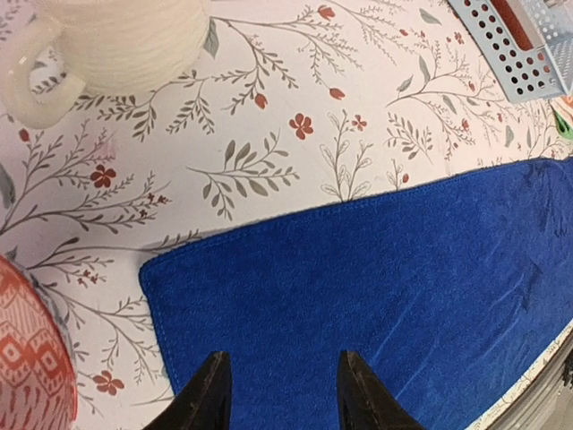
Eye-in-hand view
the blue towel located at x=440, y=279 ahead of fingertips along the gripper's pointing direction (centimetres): 11.8
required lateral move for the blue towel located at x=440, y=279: right
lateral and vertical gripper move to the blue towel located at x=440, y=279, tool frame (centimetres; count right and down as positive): 13.0, 6.3
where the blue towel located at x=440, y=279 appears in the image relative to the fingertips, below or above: above
